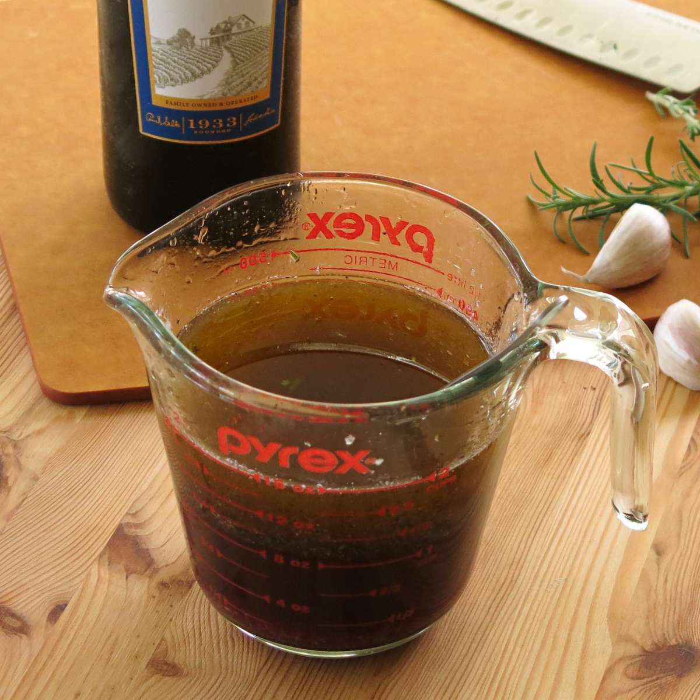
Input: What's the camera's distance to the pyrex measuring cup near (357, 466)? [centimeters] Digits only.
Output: 48.0
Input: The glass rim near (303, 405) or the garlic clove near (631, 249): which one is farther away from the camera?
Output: garlic clove
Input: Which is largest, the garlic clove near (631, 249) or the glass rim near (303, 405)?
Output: glass rim
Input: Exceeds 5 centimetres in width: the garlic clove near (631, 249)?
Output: no
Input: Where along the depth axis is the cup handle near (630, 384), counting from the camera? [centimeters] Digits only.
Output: 49.8
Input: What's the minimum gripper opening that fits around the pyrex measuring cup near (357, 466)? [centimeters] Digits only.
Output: 14.8
